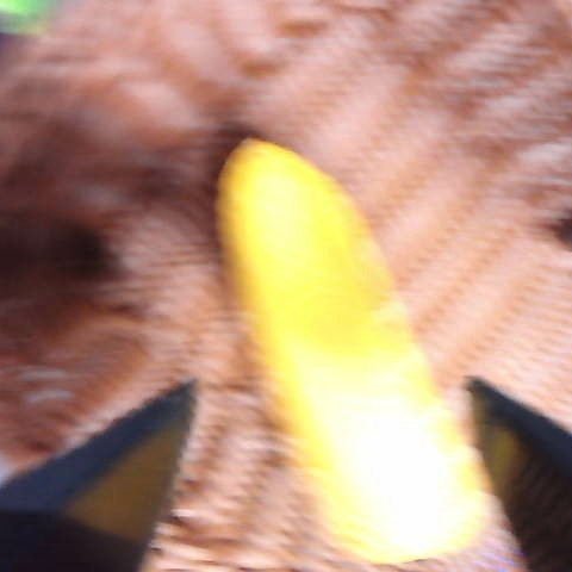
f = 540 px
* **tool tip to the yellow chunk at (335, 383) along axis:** 38 millimetres
